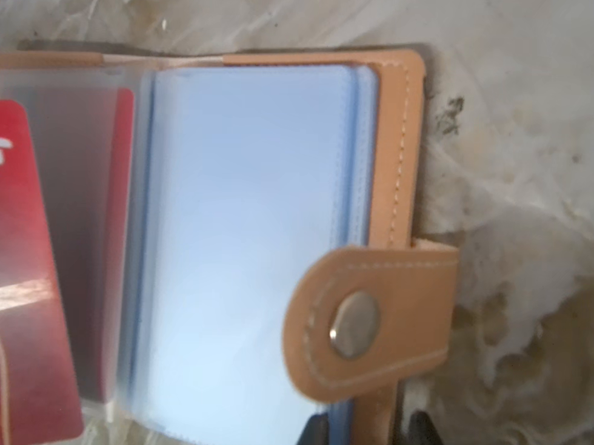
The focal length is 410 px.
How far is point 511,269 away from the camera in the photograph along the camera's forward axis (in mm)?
84

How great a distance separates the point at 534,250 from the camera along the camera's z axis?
81 mm

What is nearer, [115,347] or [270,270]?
[270,270]

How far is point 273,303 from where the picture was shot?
10.5 cm

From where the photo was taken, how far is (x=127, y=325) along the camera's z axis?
5.10 inches

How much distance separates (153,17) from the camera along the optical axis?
13.8 cm

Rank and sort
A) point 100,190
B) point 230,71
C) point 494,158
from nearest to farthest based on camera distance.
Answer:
point 494,158 < point 230,71 < point 100,190

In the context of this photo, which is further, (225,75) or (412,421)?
(225,75)

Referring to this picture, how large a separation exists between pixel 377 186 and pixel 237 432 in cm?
7.0

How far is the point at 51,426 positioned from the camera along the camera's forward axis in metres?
0.125

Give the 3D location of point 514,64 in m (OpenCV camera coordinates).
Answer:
(0.048, -0.033, 0.082)

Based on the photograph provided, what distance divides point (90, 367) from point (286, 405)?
0.063 m

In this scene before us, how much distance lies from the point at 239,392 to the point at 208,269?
31 millimetres

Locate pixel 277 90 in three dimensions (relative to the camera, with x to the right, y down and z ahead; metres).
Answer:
(-0.004, -0.030, 0.101)

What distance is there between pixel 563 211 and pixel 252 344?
0.079 meters

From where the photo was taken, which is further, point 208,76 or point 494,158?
point 208,76

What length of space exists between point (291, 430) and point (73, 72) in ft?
0.381

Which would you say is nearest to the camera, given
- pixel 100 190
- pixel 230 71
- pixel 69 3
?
pixel 230 71

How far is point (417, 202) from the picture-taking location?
0.310 ft

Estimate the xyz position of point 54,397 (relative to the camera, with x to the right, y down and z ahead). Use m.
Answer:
(-0.063, 0.044, 0.125)

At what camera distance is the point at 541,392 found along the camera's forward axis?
81 mm

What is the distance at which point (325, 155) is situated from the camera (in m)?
0.095
